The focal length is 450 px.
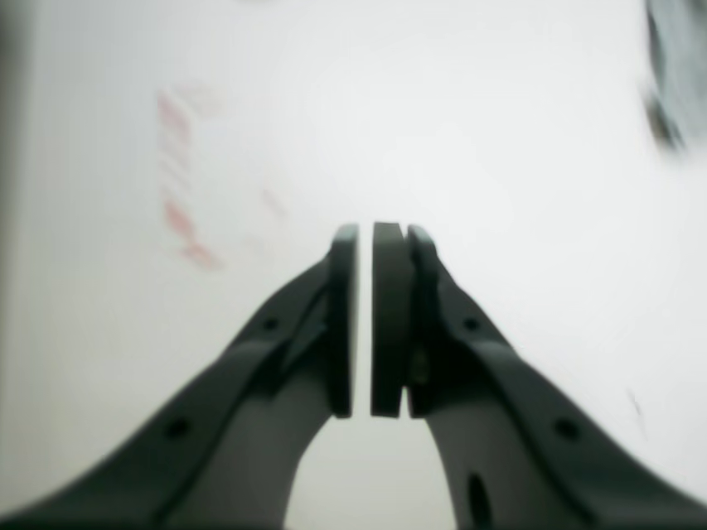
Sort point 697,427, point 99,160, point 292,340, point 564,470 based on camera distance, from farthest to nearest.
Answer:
1. point 99,160
2. point 697,427
3. point 292,340
4. point 564,470

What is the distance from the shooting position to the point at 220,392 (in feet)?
0.228

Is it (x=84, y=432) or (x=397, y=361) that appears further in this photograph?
(x=84, y=432)

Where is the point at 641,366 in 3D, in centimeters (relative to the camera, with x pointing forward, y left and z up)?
(27.2, -18.2, -6.4)

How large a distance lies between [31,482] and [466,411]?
1.152 ft

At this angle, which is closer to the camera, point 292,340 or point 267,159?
point 292,340

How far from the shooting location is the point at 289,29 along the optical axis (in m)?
0.383

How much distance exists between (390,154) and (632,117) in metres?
0.176

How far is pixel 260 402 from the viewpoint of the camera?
7.4cm

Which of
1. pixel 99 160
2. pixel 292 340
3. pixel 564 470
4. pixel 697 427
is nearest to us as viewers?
pixel 564 470

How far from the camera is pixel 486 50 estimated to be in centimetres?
34.9

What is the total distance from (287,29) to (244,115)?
85 millimetres

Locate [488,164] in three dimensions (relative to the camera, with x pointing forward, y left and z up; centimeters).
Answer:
(32.2, -9.8, 7.2)

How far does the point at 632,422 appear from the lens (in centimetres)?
26.5

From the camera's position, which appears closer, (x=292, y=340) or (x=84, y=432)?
(x=292, y=340)

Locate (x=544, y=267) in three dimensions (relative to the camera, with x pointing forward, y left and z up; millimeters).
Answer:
(297, -129, -1)

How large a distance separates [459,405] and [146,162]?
35.1 centimetres

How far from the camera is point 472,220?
1.027ft

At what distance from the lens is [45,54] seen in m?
0.410

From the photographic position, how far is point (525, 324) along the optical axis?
0.948 feet

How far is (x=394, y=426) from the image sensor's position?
28.7 centimetres

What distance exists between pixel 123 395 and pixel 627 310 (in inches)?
13.54
